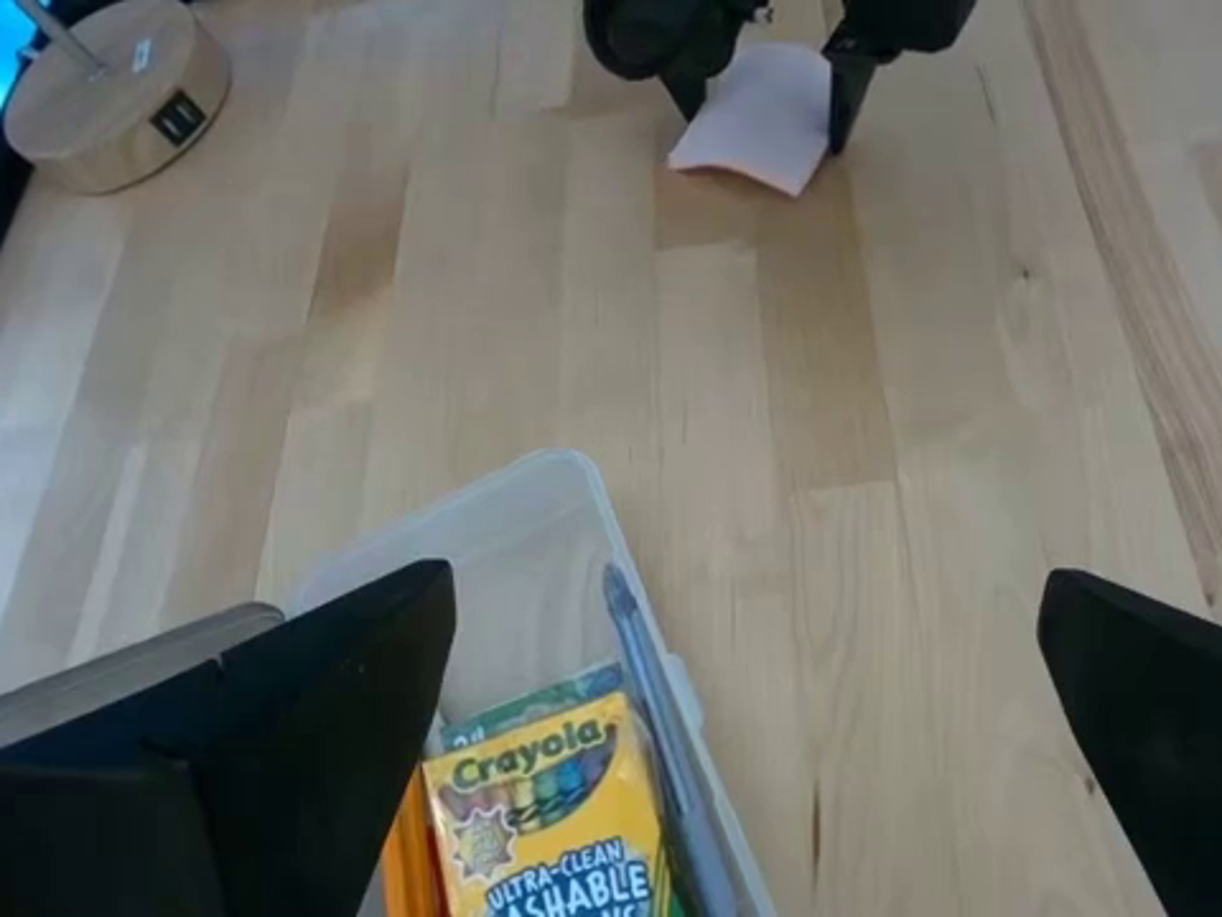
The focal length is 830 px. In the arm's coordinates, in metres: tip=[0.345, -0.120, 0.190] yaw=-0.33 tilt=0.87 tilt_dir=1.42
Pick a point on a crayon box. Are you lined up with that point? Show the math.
Crayon box: at (540, 816)
Going straight down, the gripper lands at: (828, 800)
Gap right in the image ~ -0.088 m
Gap up in the image ~ -0.007 m
Image right, in the arm's axes = (cos(yaw), sin(yaw)) = (cos(-0.33), sin(-0.33)) = (0.946, -0.324)
Image up, in the arm's axes = (-sin(yaw), cos(yaw)) = (0.324, 0.946)
Move = gap right * image right + gap up * image up = -0.088 * (0.946, -0.324) + (-0.007) * (0.324, 0.946) = (-0.086, 0.022) m
Target = tip + move = (0.345, -0.120) + (-0.086, 0.022) = (0.259, -0.098) m
Length of the move = sqrt((-0.086)**2 + 0.022**2) = 0.089 m
Lined up (within 0.02 m)? 0.089 >= 0.02, so no
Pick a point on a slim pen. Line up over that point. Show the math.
Slim pen: at (645, 668)
Going straight down, the gripper lands at: (828, 800)
Gap right in the image ~ -0.061 m
Gap up in the image ~ 0.046 m
Image right, in the arm's axes = (cos(yaw), sin(yaw)) = (cos(-0.33), sin(-0.33)) = (0.946, -0.324)
Image up, in the arm's axes = (-sin(yaw), cos(yaw)) = (0.324, 0.946)
Move = gap right * image right + gap up * image up = -0.061 * (0.946, -0.324) + 0.046 * (0.324, 0.946) = (-0.043, 0.063) m
Target = tip + move = (0.345, -0.120) + (-0.043, 0.063) = (0.302, -0.057) m
Length of the move = sqrt((-0.043)**2 + 0.063**2) = 0.076 m
Lined up to begin with (within 0.02 m)? 0.076 >= 0.02, so no
